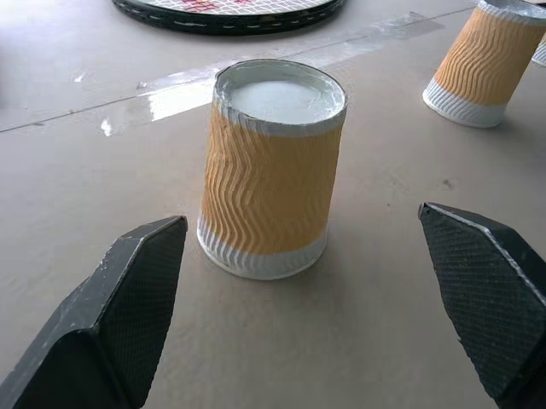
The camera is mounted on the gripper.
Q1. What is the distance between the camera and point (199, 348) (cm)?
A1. 13.1cm

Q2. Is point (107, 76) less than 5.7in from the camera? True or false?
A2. false

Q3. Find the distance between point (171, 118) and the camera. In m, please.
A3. 0.230m

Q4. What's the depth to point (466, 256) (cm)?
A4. 8.0cm

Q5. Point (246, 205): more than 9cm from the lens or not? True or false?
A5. true

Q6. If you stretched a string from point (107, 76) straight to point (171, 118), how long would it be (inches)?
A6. 2.9in

